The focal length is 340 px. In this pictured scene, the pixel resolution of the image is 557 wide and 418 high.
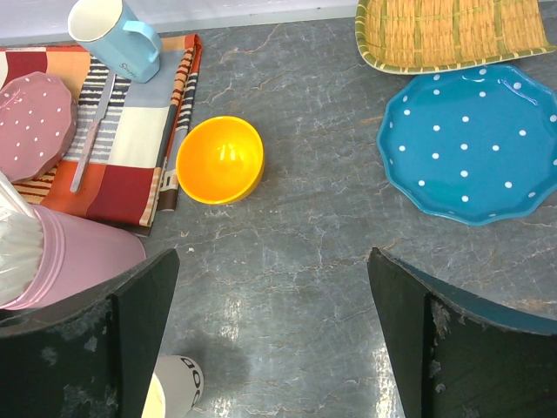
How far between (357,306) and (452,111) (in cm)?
25.6

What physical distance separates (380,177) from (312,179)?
0.083 m

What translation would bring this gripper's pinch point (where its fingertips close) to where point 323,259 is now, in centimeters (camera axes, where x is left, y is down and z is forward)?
(-5.7, 3.8, 25.7)

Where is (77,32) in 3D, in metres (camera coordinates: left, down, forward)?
(0.263, -0.234, 0.446)

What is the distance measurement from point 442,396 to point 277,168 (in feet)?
1.245

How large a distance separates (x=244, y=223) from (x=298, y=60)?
24.5 centimetres

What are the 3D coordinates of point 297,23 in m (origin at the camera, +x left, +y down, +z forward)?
(-0.030, -0.276, 0.500)

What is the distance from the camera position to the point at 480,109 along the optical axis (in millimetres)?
396

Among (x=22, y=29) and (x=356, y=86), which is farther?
(x=22, y=29)

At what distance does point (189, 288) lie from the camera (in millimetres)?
436

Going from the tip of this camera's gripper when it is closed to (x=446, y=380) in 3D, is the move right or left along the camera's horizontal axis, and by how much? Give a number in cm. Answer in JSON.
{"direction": "right", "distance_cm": 4.4}

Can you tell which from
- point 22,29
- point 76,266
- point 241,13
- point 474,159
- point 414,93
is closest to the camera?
point 76,266

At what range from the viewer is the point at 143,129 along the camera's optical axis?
0.512 m

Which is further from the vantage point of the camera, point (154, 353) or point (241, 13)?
point (241, 13)

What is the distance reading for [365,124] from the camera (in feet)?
1.429

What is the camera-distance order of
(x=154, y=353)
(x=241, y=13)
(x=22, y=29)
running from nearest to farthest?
(x=154, y=353)
(x=241, y=13)
(x=22, y=29)

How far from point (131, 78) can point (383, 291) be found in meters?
0.518

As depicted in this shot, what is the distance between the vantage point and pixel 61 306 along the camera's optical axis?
3.40 inches

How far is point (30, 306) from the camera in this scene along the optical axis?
1.039ft

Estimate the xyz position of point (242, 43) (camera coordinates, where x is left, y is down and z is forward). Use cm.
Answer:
(5.2, -25.3, 51.5)

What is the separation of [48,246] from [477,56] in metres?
0.504

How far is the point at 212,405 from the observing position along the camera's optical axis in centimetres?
39.3

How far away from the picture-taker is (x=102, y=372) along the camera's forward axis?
0.281 ft

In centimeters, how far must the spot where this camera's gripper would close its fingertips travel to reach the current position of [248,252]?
28.4

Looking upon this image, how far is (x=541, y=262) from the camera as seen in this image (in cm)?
35.2

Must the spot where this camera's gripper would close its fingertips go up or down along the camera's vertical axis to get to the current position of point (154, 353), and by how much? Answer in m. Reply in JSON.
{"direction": "down", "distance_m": 0.031}

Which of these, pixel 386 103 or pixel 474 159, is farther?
pixel 386 103
